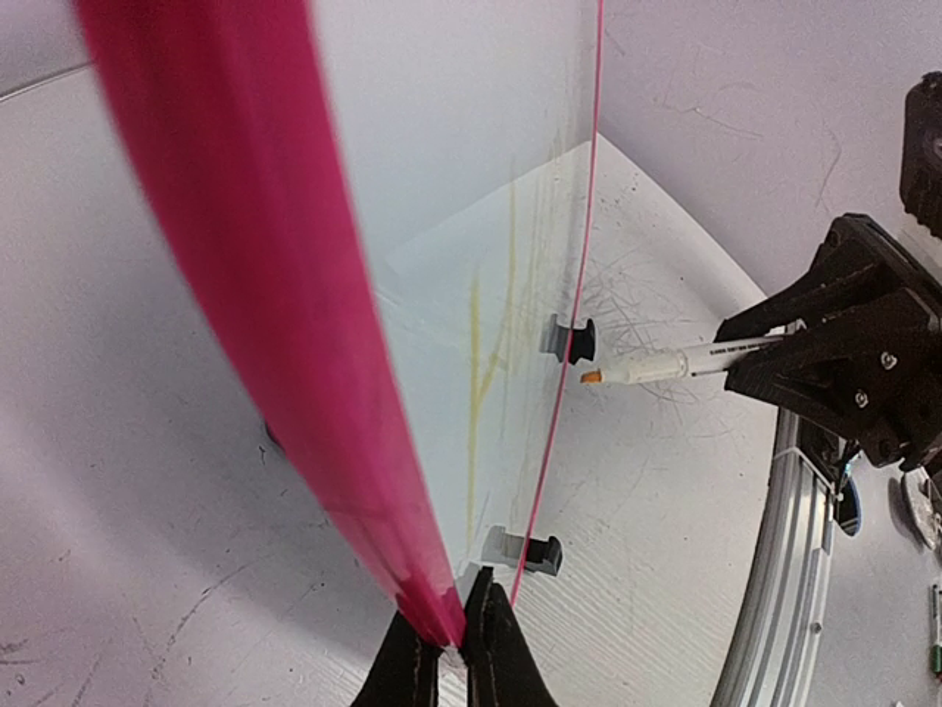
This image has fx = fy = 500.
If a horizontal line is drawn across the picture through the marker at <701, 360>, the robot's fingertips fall below it.
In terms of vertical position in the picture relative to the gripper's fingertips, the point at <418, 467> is further up.
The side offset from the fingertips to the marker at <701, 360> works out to 3.3 inches right.
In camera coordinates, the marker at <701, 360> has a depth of 6.3 inches.
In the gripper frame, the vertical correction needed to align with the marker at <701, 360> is 0.5 inches up.
